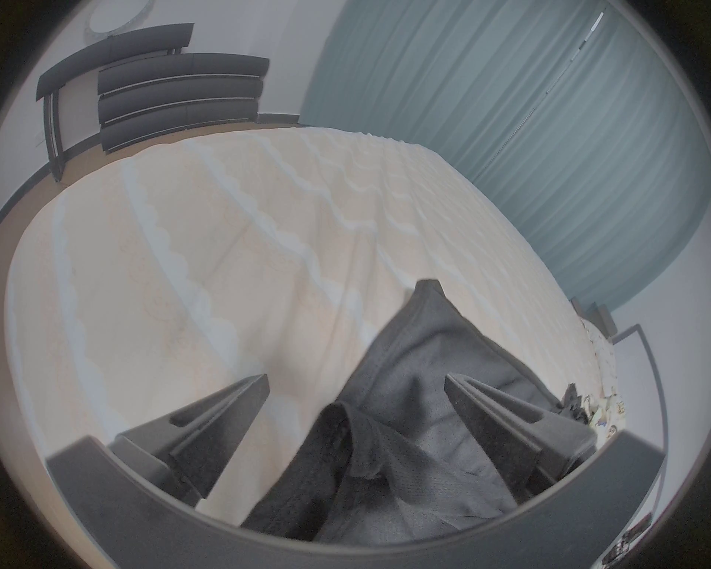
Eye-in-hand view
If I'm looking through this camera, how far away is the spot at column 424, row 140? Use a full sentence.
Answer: From the lens, the spot at column 424, row 140 is about 46.0 inches away.
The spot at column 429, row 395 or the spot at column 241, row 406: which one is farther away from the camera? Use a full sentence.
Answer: Between the spot at column 241, row 406 and the spot at column 429, row 395, the one that lies farther from the camera is the spot at column 429, row 395.
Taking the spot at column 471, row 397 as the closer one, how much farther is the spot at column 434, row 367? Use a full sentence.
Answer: Relative to the camera, the spot at column 434, row 367 is deeper than the spot at column 471, row 397 by 2.3 inches.
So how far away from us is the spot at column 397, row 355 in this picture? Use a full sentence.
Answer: The distance from the camera to the spot at column 397, row 355 comes out to 4.6 inches.
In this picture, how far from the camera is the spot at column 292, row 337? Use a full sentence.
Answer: The z-distance from the camera to the spot at column 292, row 337 is 4.2 inches.
